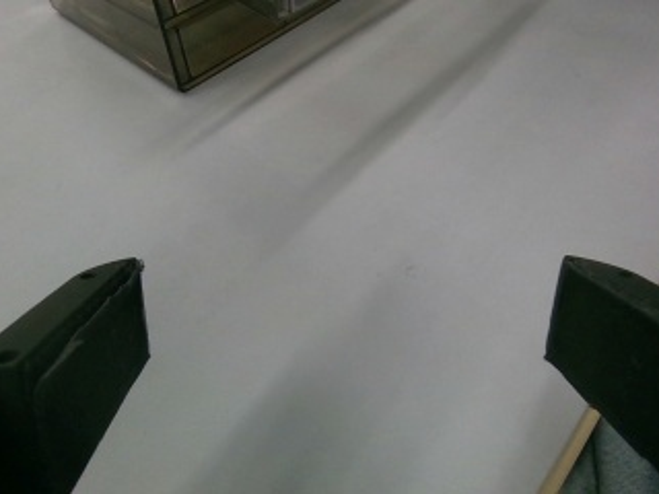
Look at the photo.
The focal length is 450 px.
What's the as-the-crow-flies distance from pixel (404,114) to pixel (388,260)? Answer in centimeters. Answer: Roughly 8.8 centimetres.
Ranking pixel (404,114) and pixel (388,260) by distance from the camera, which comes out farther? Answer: Pixel (404,114) is the farther one.
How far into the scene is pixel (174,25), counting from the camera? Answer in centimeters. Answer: Around 20.6 centimetres.
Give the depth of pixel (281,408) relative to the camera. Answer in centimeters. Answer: The camera is 14.7 centimetres from pixel (281,408).
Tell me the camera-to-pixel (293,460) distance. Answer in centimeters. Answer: Roughly 13.8 centimetres.
